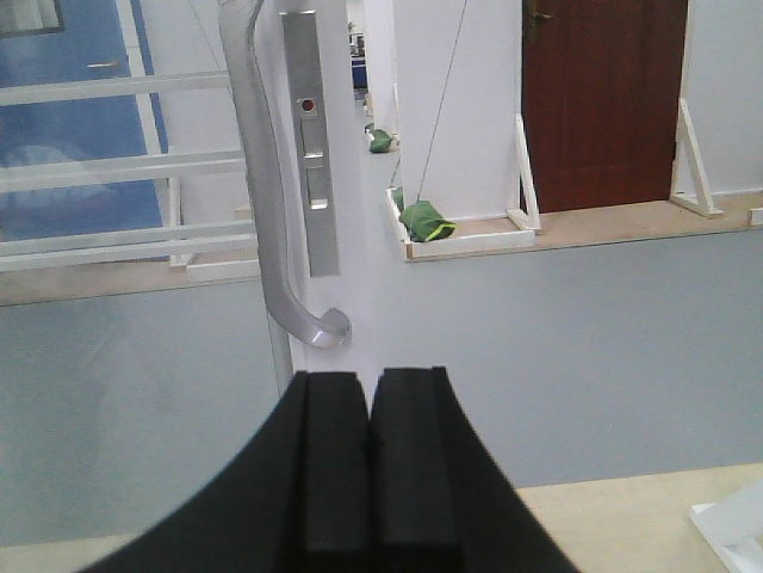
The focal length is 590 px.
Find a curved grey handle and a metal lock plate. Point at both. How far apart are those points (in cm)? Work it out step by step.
Curved grey handle: at (265, 179), depth ≈ 44.6 cm
Metal lock plate: at (310, 131), depth ≈ 49.0 cm
Gap across the image ≈ 5.5 cm
Depth gap = 49.0 − 44.6 = 4.4 cm
Straight-line distance = √(gap across the image² + depth gap²) = √(5.5² + 4.4²) = 7.0 cm
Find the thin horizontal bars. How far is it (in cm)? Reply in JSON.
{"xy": [113, 167], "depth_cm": 50.4}
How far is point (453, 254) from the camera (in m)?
2.973
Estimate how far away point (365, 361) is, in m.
0.569
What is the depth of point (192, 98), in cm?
48.2
